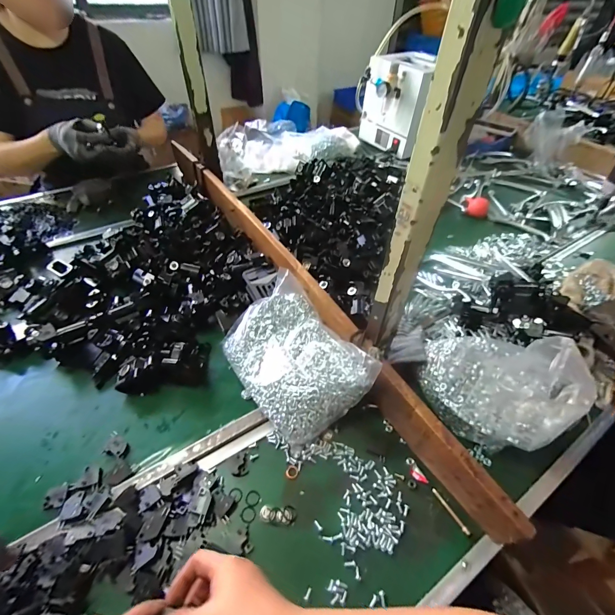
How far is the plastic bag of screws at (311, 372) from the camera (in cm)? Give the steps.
Endpoints: (242, 313), (344, 415)
Actual span ~ 22.4 cm
Span in the image = sqrt((344 - 242)**2 + (415 - 313)**2) = 144 px
Focal length ~ 320 px
Depth = focal length * actual span / span in the image = 320 * 22.4 / 144 = 49.8 cm
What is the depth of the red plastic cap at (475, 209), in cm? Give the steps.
Endpoints: (464, 207), (489, 207)
Actual span ~ 6.7 cm
Span in the image = 489 - 464 = 25 px
Depth = focal length * actual span / span in the image = 320 * 6.7 / 25 = 85.8 cm
